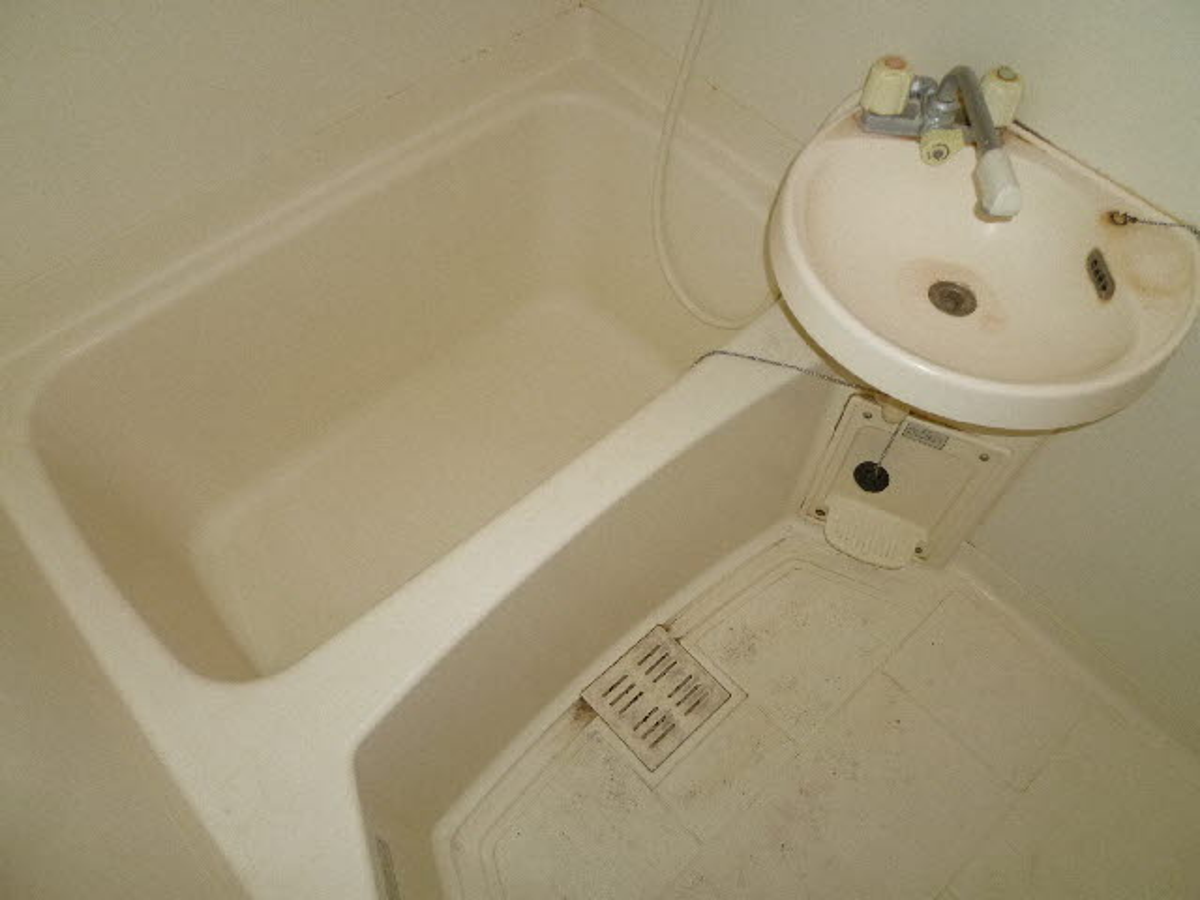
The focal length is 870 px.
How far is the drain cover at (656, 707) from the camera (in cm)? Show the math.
Edges: (614, 734), (695, 658)
Actual size: about 16.7 cm
Apparent size = sqrt((695 - 614)^2 + (734 - 658)^2) = 111 px
Distance = focal length * actual size / apparent size = 870 * 16.7 / 111 = 130.9 cm
